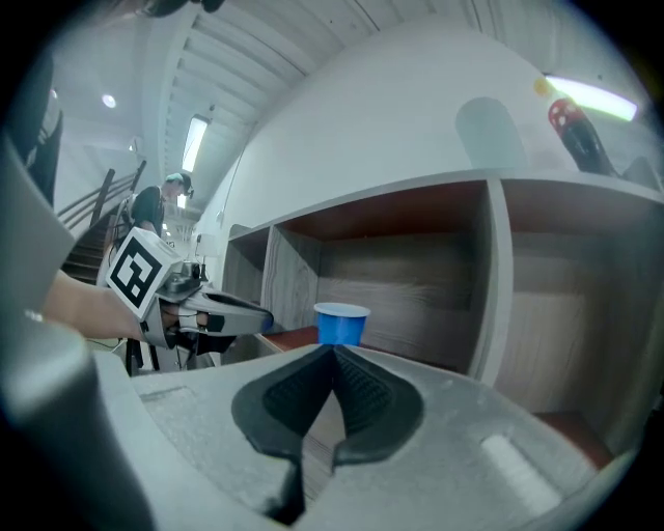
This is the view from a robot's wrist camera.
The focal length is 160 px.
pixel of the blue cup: (340, 324)
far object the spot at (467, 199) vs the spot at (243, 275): the spot at (243, 275)
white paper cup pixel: not visible
